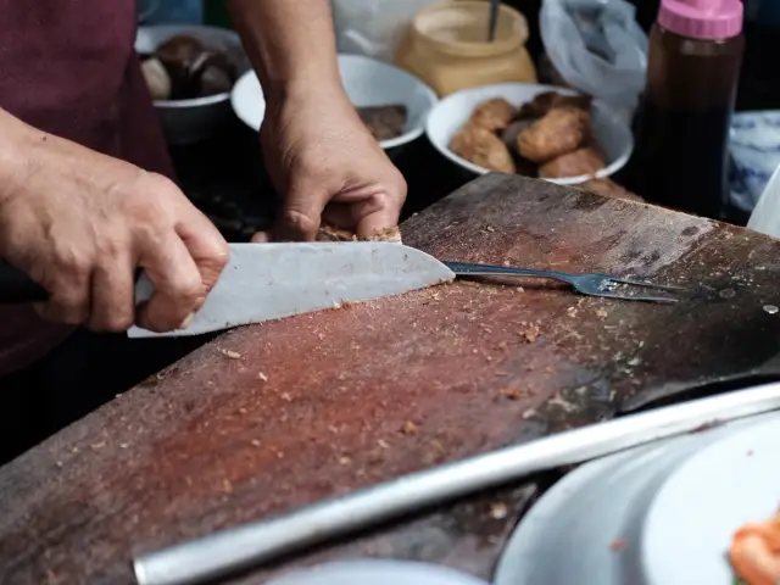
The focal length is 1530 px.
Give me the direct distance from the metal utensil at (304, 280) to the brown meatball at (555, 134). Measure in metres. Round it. Approx. 0.34 metres.
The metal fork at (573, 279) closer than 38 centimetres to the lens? Nope.
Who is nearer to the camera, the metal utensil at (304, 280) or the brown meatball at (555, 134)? The metal utensil.
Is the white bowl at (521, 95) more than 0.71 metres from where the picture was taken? Yep.
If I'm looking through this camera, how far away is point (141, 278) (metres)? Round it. Approx. 0.83 metres.
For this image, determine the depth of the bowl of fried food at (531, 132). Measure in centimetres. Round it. Approx. 114 centimetres.
